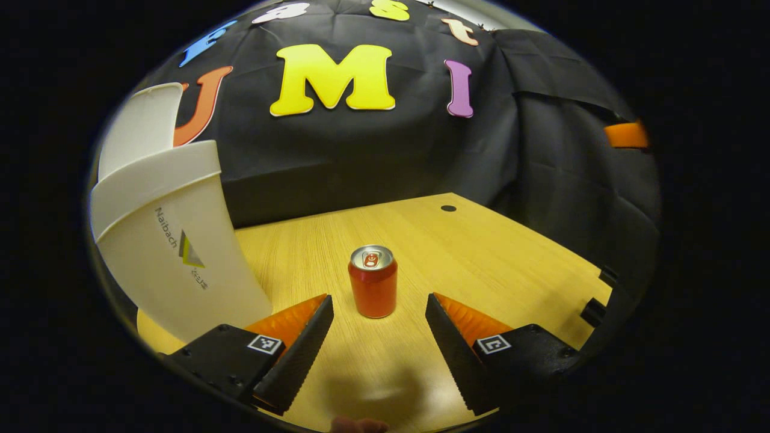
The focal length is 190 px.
From this photo, how wide is the red pop can @ <373, 266>?
[A] 10.6 centimeters
[B] 5.2 centimeters
[C] 21.9 centimeters
Answer:
B
What's the camera depth reading for the red pop can @ <373, 266>?
[A] 20.2 centimeters
[B] 9.9 centimeters
[C] 14.1 centimeters
Answer:
A
